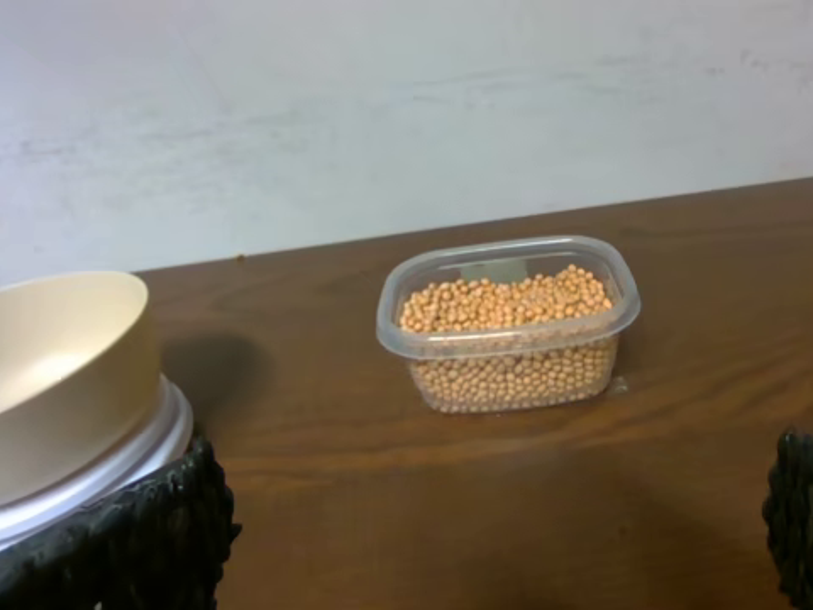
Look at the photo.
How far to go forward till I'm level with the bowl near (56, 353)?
25.1 cm
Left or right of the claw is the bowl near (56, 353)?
left
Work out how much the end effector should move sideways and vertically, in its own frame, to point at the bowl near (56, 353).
29.8 cm left, 11.6 cm down
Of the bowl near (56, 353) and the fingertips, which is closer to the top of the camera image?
the bowl near (56, 353)
